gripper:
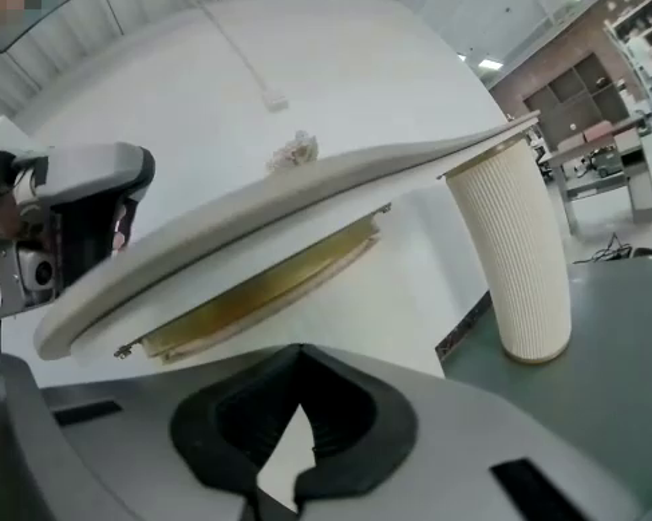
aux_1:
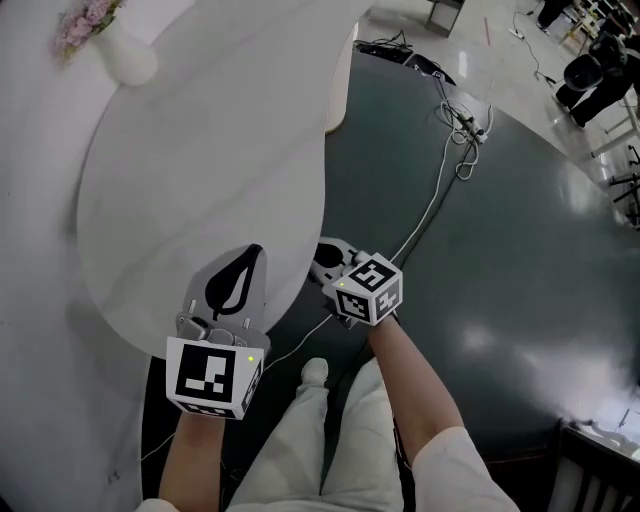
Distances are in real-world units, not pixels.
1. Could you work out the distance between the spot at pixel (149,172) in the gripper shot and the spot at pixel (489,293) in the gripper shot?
52.1 in
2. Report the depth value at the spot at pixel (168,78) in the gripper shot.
22.5 in
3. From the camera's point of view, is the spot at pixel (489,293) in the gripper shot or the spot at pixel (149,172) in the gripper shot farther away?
The spot at pixel (489,293) in the gripper shot
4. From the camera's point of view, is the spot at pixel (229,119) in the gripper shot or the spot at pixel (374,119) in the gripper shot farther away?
The spot at pixel (374,119) in the gripper shot
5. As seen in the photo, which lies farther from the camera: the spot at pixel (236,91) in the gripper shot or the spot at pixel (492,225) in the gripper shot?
The spot at pixel (236,91) in the gripper shot
